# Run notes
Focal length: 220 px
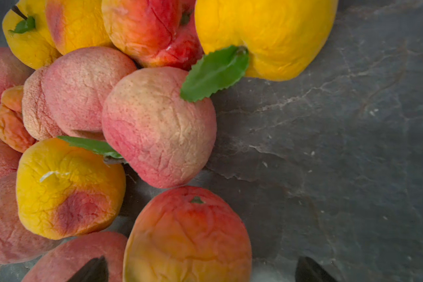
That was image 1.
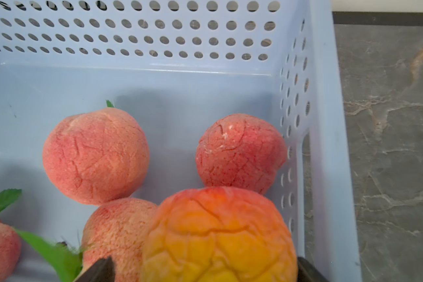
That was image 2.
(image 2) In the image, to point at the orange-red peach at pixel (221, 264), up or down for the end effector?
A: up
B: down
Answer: A
